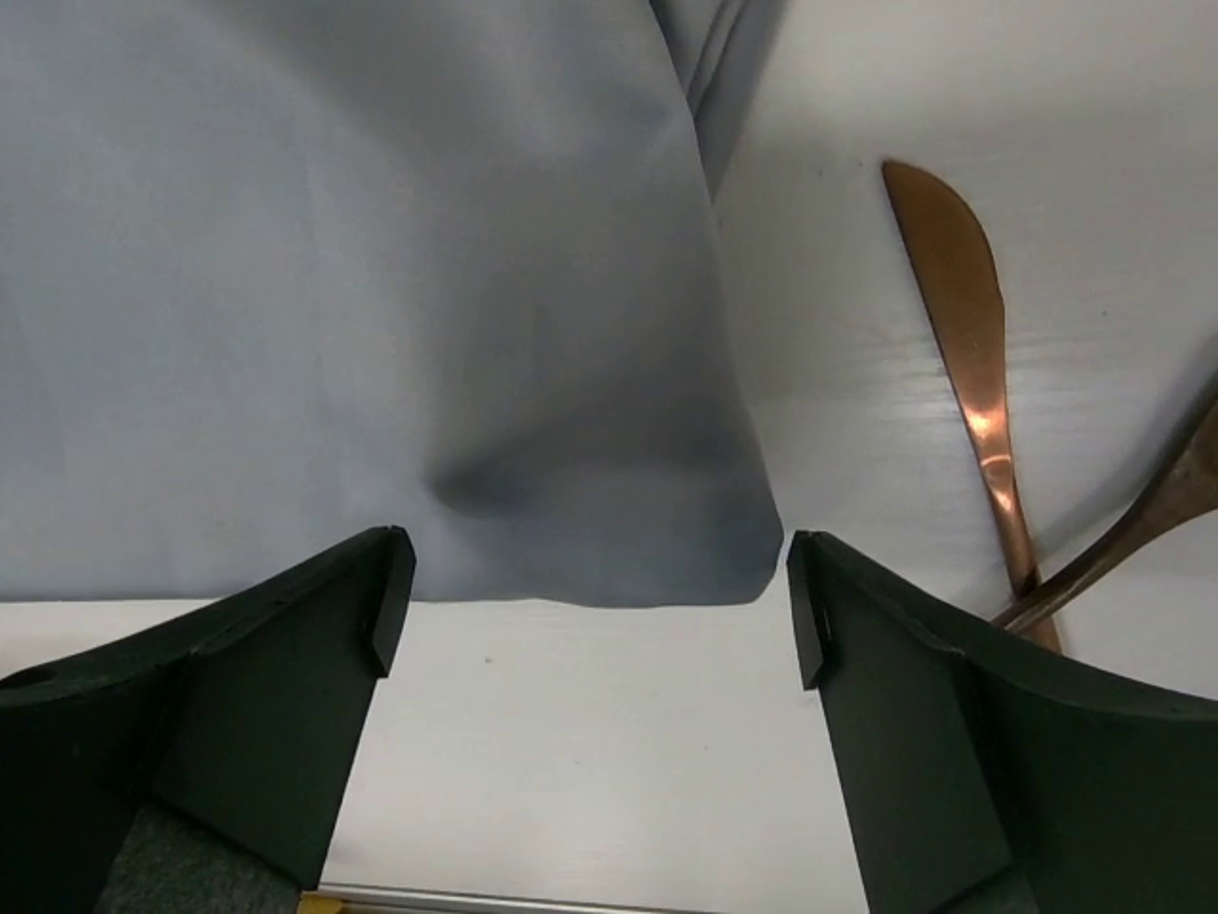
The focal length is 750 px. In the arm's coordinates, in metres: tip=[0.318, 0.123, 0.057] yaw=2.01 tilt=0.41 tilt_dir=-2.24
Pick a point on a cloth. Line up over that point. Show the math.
Cloth: at (353, 265)
Spot straight below the gripper: (633, 453)
Gap right in the picture ≈ -0.068 m
Gap up in the picture ≈ 0.042 m
Picture right, in the arm's axes = (cos(yaw), sin(yaw)) = (cos(2.01), sin(2.01)) = (-0.425, 0.905)
Picture up, in the arm's axes = (-sin(yaw), cos(yaw)) = (-0.905, -0.425)
Move = gap right × picture right + gap up × picture up = -0.068 × (-0.425, 0.905) + 0.042 × (-0.905, -0.425) = (-0.009, -0.079) m
Goal = tip + move = (0.318, 0.123) + (-0.009, -0.079) = (0.309, 0.044) m
Length of the move = √((-0.009)² + (-0.079)²) = 0.080 m
Lined up before moving (within 0.02 m)? 0.080 ≥ 0.02, so no
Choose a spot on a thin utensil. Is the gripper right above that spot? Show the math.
Thin utensil: at (944, 238)
Spot straight below the gripper: (633, 453)
Gap right in the picture ≈ 0.063 m
Gap up in the picture ≈ 0.053 m
Picture right, in the arm's axes = (cos(yaw), sin(yaw)) = (cos(2.01), sin(2.01)) = (-0.425, 0.905)
Picture up, in the arm's axes = (-sin(yaw), cos(yaw)) = (-0.905, -0.425)
Move = gap right × picture right + gap up × picture up = 0.063 × (-0.425, 0.905) + 0.053 × (-0.905, -0.425) = (-0.075, 0.034) m
Goal = tip + move = (0.318, 0.123) + (-0.075, 0.034) = (0.243, 0.157) m
Length of the move = √((-0.075)² + 0.034²) = 0.082 m
Lined up (within 0.02 m)? 0.082 ≥ 0.02, so no
